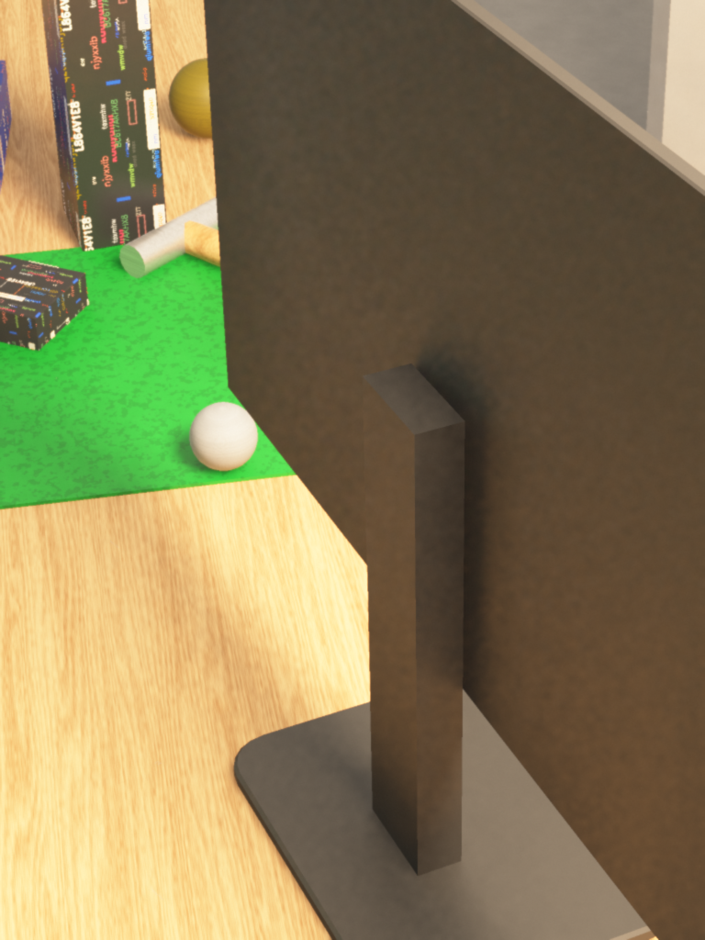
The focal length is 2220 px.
The real-world distance between the ball at (223, 436) and point (200, 587) is approximately 0.4 feet.
In this image, the depth of point (49, 527) is roughly 4.6 feet.
From the lens, the ball at (223, 436) is about 4.7 feet away.
The range from the camera to point (293, 856) is 3.8 feet.
The image puts point (557, 828) at a depth of 3.8 feet.
Measured from the camera, point (704, 11) is 10.2 feet away.
In this image, the depth of point (200, 587) is roughly 4.4 feet.
The camera sees point (247, 775) at a depth of 3.9 feet.
